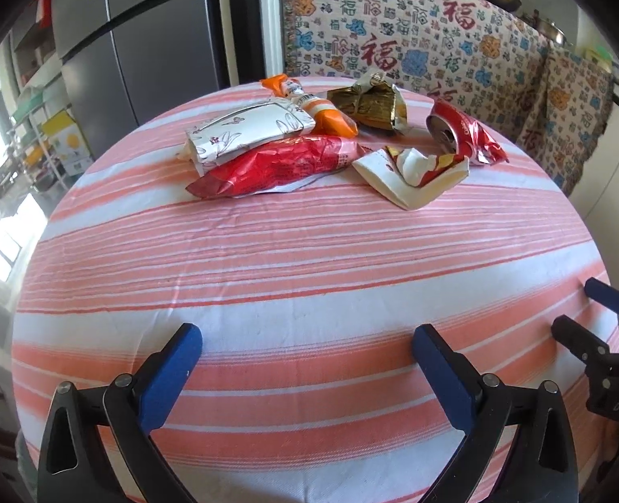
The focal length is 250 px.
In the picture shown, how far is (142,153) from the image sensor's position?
22.6cm

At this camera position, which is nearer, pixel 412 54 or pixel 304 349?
pixel 304 349

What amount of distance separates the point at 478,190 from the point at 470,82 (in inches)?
31.40

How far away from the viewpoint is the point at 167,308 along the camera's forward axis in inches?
4.72

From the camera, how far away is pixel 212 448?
0.259 ft

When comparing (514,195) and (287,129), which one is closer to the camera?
(287,129)

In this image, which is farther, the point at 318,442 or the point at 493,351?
the point at 493,351

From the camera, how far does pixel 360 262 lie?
140mm

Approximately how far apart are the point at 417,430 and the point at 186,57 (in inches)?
39.97

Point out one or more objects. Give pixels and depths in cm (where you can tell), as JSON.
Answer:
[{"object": "orange wrapper", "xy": [321, 109], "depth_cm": 18.3}, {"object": "striped table", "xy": [309, 271], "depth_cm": 13.6}, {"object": "gold crumpled wrapper", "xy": [369, 101], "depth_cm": 20.3}, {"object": "patterned blanket", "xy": [450, 57]}, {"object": "white flowered packet", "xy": [244, 129], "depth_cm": 15.0}, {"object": "red snack bag", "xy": [276, 166], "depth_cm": 15.7}]

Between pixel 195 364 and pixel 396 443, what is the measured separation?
0.10 metres

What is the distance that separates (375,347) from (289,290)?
0.173 feet

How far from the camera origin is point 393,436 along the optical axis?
8.4cm

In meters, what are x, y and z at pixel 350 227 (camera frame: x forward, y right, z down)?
(0.156, 0.026, -0.015)

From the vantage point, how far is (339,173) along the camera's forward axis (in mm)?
189

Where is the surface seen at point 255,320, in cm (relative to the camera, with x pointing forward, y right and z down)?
(11.9, -2.7, 3.4)

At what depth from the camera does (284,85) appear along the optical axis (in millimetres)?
208

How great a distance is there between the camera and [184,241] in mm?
148
